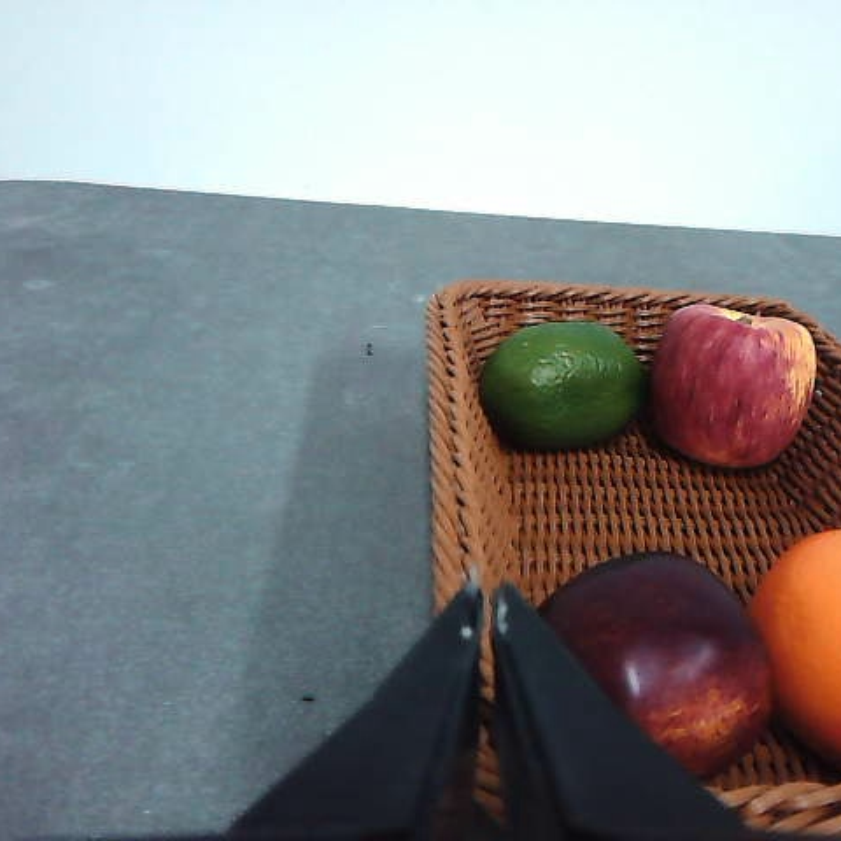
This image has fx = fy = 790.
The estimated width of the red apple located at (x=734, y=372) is 0.067 meters.
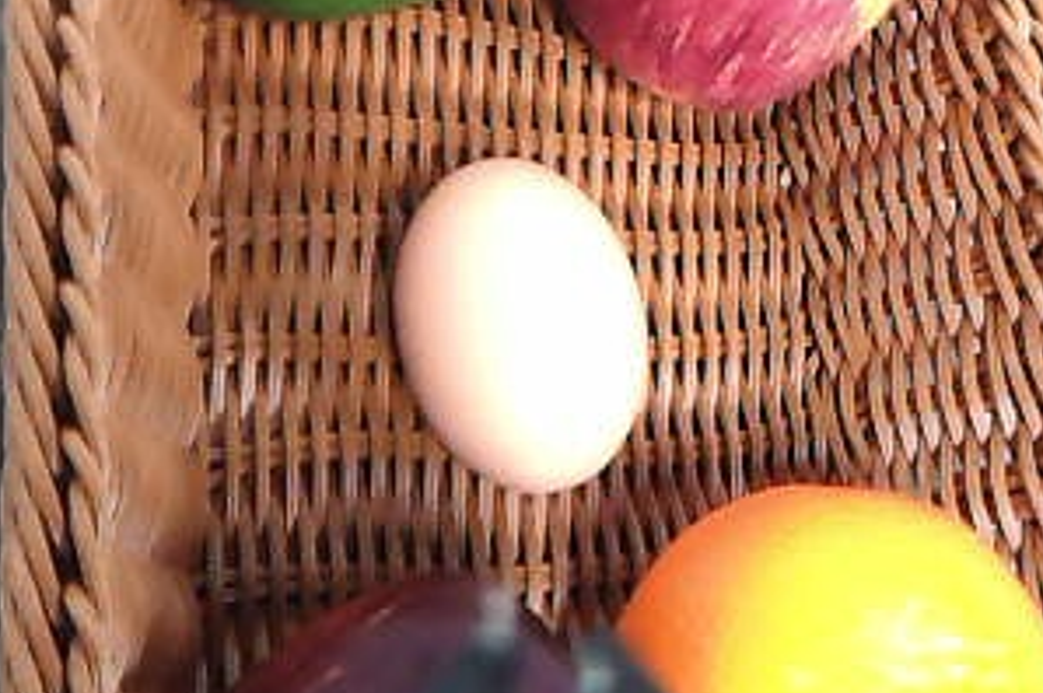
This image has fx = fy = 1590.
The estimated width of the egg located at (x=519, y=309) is 0.044 meters.
